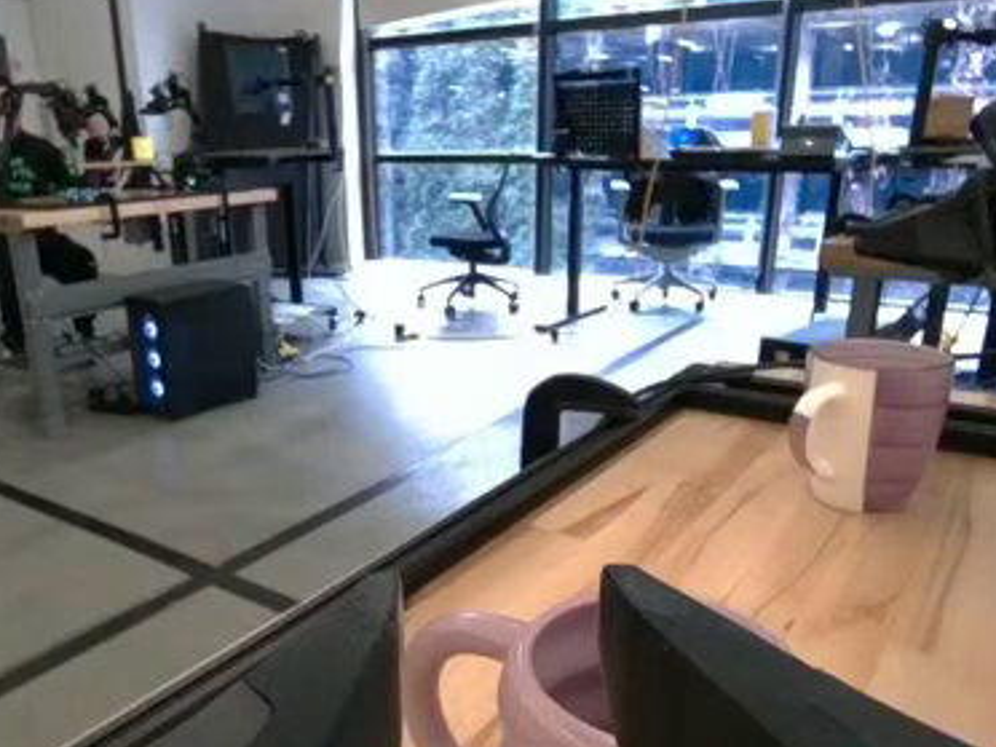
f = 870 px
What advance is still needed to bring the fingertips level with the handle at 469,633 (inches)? 5.7
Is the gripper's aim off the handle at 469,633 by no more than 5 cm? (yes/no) no
